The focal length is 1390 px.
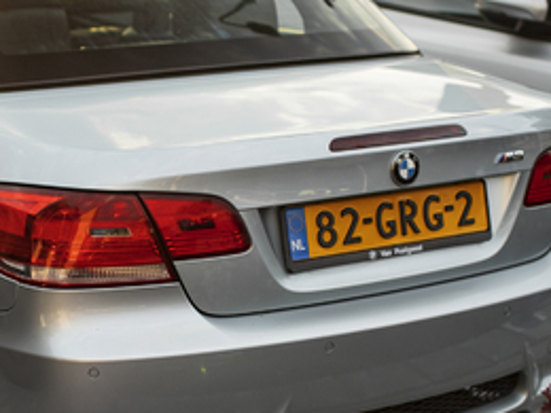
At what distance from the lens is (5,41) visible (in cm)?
349

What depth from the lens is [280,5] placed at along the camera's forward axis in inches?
157

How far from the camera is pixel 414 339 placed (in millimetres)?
3171

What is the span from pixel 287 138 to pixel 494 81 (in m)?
0.95

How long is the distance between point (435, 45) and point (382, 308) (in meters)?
2.73

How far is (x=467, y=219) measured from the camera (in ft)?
11.0

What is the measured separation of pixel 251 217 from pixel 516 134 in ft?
2.58

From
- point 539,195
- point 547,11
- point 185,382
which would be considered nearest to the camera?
point 185,382

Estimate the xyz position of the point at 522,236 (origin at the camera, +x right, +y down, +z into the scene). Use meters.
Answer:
(0.60, 0.07, 3.46)

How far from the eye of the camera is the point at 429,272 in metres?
3.25

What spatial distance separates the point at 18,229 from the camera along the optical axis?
2.90 m

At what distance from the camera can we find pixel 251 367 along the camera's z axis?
2.96 metres

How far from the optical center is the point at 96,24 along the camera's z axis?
146 inches

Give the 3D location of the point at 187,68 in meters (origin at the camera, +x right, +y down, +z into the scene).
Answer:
(-0.23, -0.36, 3.58)

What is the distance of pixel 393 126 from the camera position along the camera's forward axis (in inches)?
128

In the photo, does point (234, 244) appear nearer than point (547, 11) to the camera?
Yes

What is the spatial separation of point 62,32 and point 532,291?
137cm

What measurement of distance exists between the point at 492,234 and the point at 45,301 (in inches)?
44.7

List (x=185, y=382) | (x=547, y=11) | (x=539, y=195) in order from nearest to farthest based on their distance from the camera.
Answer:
1. (x=185, y=382)
2. (x=539, y=195)
3. (x=547, y=11)

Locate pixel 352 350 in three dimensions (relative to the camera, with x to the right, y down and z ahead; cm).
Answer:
(17, 32, 308)

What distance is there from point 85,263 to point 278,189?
450mm

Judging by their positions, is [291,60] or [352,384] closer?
[352,384]
